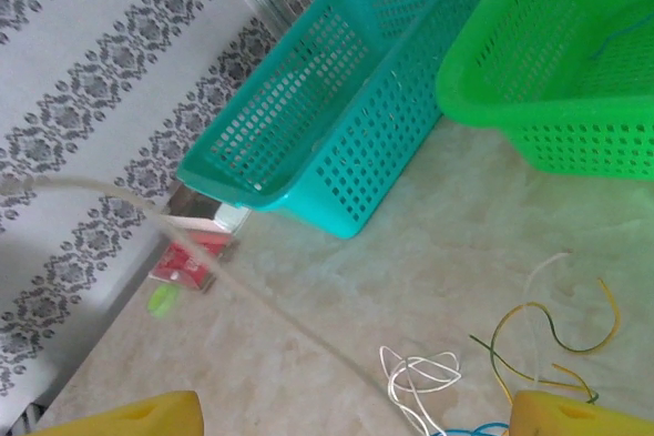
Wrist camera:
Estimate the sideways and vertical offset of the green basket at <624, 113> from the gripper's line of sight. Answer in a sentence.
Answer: Slide 12.4 centimeters to the right and 4.2 centimeters up.
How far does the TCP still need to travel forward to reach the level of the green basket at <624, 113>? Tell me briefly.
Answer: Around 13.7 centimeters to go.
